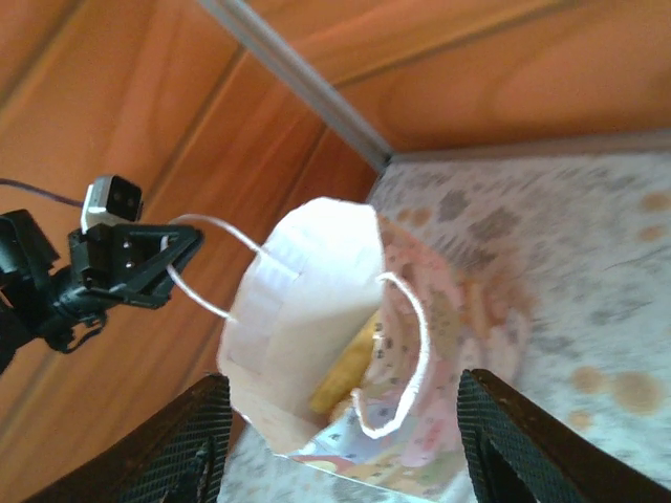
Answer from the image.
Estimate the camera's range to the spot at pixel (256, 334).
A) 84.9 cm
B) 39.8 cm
B) 39.8 cm
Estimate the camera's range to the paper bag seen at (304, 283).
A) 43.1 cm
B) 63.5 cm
A) 43.1 cm
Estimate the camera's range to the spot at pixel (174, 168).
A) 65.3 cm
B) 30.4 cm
A) 65.3 cm
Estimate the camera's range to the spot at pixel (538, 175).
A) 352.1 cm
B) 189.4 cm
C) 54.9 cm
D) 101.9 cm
C) 54.9 cm
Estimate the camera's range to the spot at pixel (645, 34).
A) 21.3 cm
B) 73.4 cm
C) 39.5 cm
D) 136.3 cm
C) 39.5 cm
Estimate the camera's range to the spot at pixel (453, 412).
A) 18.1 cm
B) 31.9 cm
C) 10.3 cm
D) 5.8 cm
B) 31.9 cm
